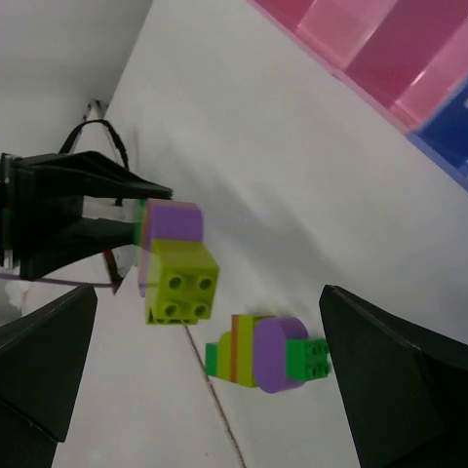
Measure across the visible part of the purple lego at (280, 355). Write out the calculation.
True size ≈ 6.1 cm
Edges: (280, 317), (280, 391)
Size in the image = 391 − 317 = 74 px
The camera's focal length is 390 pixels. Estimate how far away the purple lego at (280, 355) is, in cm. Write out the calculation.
Depth = focal length × true size ÷ size in the image = 390 × 6.1 ÷ 74 = 32.1 cm
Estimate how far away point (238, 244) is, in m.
0.419
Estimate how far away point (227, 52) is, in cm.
47.2
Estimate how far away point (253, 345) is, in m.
0.344
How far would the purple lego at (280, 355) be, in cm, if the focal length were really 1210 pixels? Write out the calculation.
Depth = focal length × true size ÷ size in the image = 1210 × 6.1 ÷ 74 = 99.7 cm
